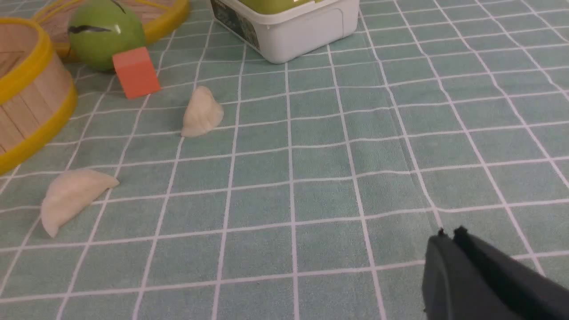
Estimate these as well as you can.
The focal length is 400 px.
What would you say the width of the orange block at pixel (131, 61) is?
3.5 centimetres
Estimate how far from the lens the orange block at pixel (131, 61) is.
39.6 centimetres
